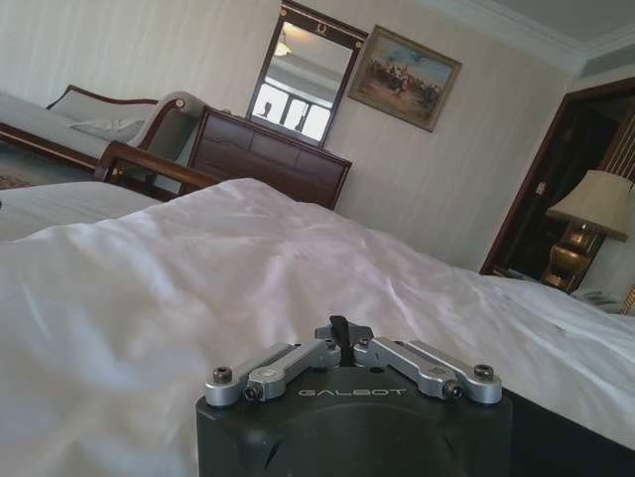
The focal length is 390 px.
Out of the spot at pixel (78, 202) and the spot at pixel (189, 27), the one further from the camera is the spot at pixel (189, 27).
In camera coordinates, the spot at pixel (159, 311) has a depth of 1 ft.
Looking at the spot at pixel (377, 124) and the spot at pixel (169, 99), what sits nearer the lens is the spot at pixel (169, 99).
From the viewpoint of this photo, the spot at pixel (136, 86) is 10 ft away.
